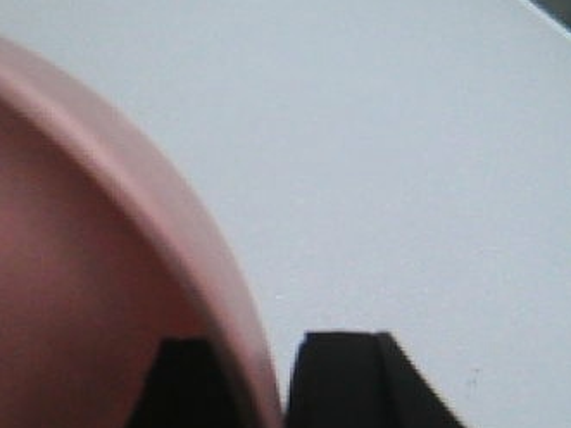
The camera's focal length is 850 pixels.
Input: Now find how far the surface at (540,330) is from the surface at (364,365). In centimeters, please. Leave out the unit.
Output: 33.9
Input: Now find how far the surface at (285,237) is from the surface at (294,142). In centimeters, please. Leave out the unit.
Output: 6.8
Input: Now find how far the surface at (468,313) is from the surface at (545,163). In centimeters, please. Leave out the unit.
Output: 14.3
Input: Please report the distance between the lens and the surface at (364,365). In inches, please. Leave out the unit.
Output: 4.3
